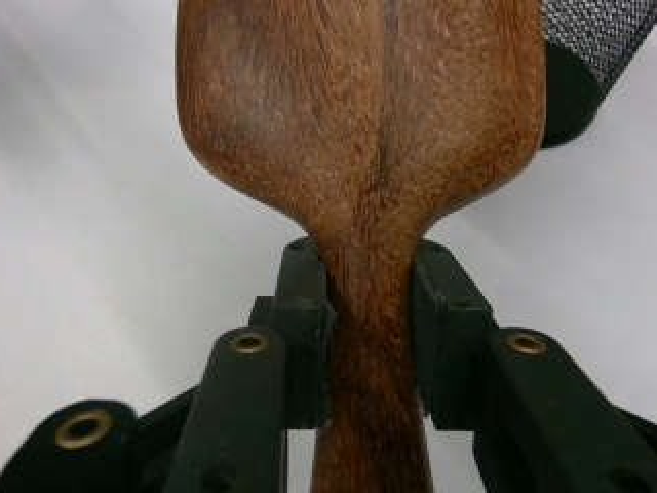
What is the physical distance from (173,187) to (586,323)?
202 millimetres

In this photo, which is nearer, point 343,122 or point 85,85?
point 343,122

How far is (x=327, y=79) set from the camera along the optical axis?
75mm

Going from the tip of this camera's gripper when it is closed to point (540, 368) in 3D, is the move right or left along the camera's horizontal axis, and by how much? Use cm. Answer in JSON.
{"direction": "right", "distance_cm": 2.2}

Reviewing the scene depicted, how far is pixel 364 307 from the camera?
0.272 feet

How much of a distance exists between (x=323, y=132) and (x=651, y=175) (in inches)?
8.52

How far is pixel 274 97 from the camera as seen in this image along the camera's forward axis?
0.076 m

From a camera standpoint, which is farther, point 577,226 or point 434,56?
point 577,226

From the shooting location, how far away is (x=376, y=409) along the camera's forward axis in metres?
0.075

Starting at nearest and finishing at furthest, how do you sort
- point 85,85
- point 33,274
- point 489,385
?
point 489,385 → point 33,274 → point 85,85

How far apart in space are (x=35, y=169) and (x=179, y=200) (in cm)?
8.5

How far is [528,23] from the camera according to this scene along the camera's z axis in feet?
0.281

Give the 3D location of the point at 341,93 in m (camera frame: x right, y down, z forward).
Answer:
(0.002, -0.026, 0.075)

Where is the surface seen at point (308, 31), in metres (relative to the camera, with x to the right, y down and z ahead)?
(-0.003, -0.037, 0.076)

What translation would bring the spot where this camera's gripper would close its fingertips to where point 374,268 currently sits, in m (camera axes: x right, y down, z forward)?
(0.000, -0.002, -0.030)

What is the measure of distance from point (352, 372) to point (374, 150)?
39mm

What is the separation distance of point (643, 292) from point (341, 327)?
0.173 metres

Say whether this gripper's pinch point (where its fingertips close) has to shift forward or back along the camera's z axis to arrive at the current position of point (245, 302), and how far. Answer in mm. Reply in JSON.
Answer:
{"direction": "forward", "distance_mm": 85}

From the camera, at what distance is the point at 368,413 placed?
0.244 ft

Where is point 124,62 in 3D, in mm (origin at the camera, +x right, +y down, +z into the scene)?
(-126, -114, 274)

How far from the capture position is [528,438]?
5.4 cm

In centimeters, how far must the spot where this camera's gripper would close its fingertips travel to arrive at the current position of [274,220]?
11.2

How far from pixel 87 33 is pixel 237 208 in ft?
0.582

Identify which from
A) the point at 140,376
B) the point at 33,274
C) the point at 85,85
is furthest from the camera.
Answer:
the point at 85,85

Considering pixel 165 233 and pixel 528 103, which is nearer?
pixel 528 103

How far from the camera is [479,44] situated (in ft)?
0.267

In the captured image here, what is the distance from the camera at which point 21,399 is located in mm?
182
